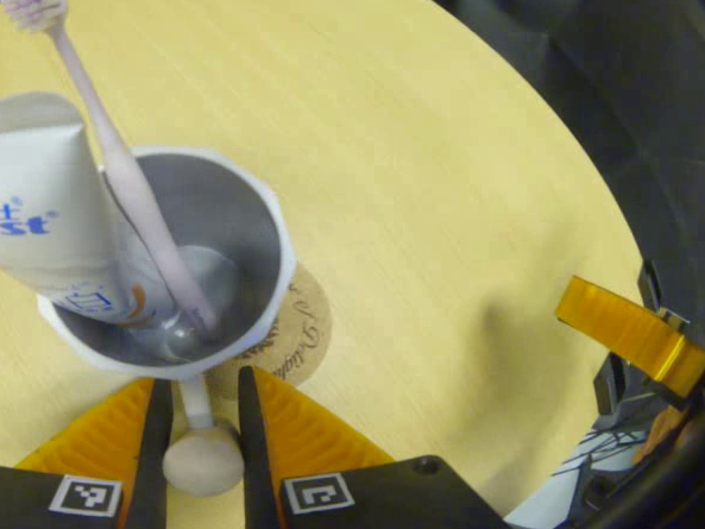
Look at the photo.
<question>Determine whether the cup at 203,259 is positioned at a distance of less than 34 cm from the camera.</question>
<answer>yes</answer>
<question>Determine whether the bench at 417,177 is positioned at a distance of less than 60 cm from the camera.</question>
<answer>yes</answer>
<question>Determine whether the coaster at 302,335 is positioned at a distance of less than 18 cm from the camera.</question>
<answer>no</answer>
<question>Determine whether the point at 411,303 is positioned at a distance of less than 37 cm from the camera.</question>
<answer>yes</answer>
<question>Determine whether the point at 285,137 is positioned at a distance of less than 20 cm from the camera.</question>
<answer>no</answer>
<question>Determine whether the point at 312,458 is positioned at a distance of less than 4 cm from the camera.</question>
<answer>no</answer>
